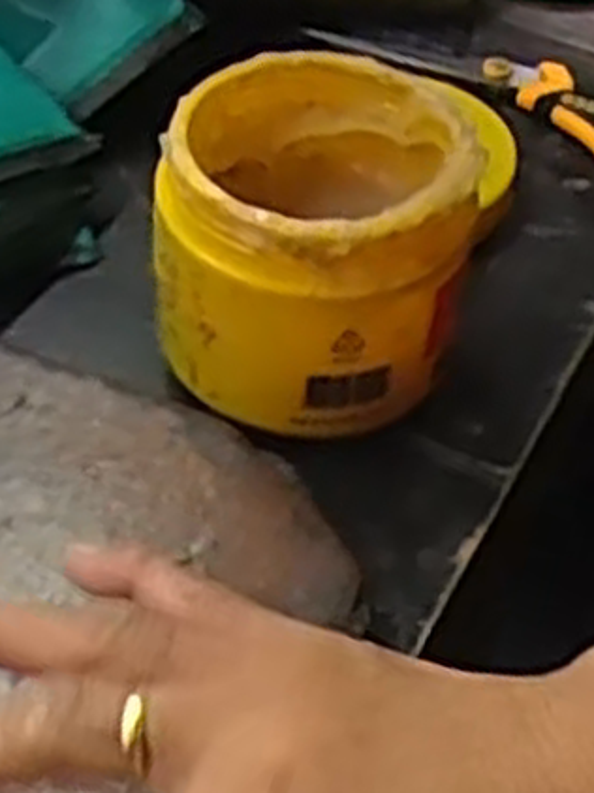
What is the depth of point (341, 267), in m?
0.397
